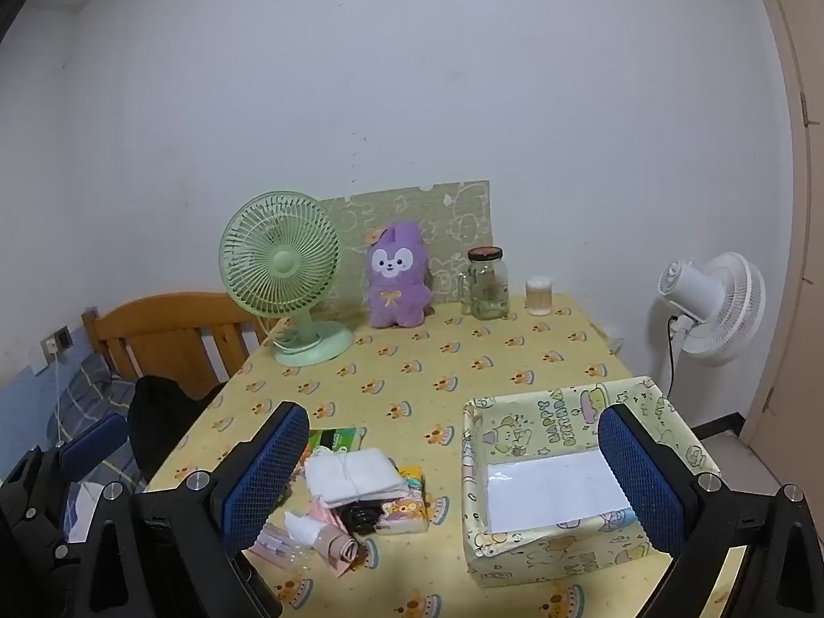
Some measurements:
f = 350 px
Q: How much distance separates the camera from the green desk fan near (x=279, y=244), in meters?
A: 0.509
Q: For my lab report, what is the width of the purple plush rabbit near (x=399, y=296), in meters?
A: 0.123
